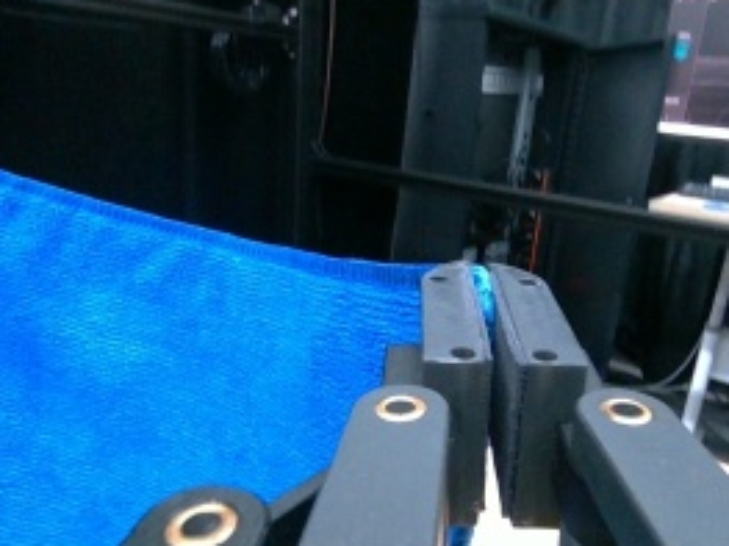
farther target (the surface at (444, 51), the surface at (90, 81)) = surface at (444, 51)
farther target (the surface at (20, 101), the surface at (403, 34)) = surface at (403, 34)
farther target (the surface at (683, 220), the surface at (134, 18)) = surface at (134, 18)
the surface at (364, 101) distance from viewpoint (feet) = 5.1
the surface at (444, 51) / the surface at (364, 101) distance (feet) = 0.9
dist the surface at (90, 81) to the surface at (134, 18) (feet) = 0.5
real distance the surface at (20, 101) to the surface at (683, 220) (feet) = 4.1
